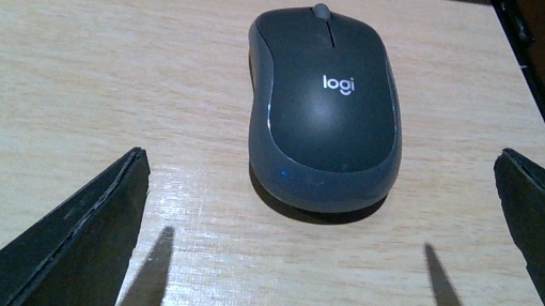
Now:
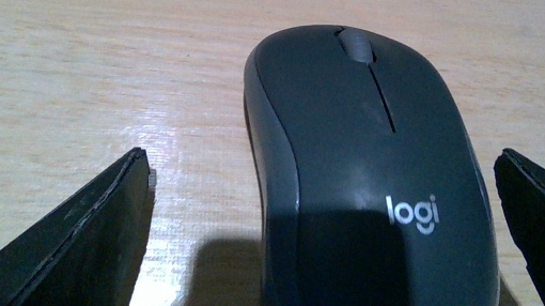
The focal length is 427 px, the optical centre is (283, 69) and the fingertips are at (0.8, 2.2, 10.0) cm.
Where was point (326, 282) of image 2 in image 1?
[283, 121]
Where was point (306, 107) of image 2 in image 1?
[282, 39]
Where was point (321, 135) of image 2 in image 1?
[289, 51]
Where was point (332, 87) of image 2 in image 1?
[300, 29]
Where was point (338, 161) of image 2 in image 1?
[296, 62]
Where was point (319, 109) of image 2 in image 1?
[290, 40]
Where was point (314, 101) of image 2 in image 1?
[287, 36]
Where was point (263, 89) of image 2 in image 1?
[259, 33]
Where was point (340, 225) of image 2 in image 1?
[295, 91]
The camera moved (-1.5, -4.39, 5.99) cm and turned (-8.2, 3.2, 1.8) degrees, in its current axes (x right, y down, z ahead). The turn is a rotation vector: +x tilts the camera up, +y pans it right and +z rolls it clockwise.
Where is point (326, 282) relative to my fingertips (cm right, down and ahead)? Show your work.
In image 1: (283, 121)
Lens distortion: small
Without the rotation = (283, 121) rotated by (8.2, -3.2, -1.8) degrees = (260, 60)
Disparity in y = 60 - 282 = -222 px
Pixels from centre = 60 - 69 = -9 px
Depth = (focal length · move down - pixels from centre · move ahead) / disparity = (427 · (-4.39) - (-9) · 5.99) / (-222) = (-1874.53 - (-53.91)) / (-222) = -1820.62 / (-222) = 8.2 cm
Right of the camera = (x - centre x) · depth / focal length = (326 - 283) · 8.2 / 427 = 0.8 cm
Down from the camera = (y - centre y) · depth / focal length = (282 - 69) · 8.2 / 427 = 4.1 cm
Offset = (right, down, depth) - fingertips = (0.8, 4.1, 8.2) - (0.8, 2.2, 10.0) = (0.0, 1.9, -1.8) cm
Would the fingertips close on that exact spot? maybe
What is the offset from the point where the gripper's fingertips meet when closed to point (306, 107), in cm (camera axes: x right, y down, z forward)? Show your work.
In image 1: (282, 39)
Lens distortion: small
Without the rotation = (282, 39) rotated by (8.2, -3.2, -1.8) degrees = (256, -23)
Disparity in y = -23 - 107 = -130 px
Pixels from centre = -23 - 69 = -92 px
Depth = (focal length · move down - pixels from centre · move ahead) / disparity = (427 · (-4.39) - (-92) · 5.99) / (-130) = (-1874.53 - (-551.08)) / (-130) = -1323.45 / (-130) = 10.2 cm
Right of the camera = (x - centre x) · depth / focal length = (306 - 283) · 10.2 / 427 = 0.5 cm
Down from the camera = (y - centre y) · depth / focal length = (107 - 69) · 10.2 / 427 = 0.9 cm
Offset = (right, down, depth) - fingertips = (0.5, 0.9, 10.2) - (0.8, 2.2, 10.0) = (-0.3, -1.3, 0.2) cm
Would the fingertips close on that exact spot? maybe
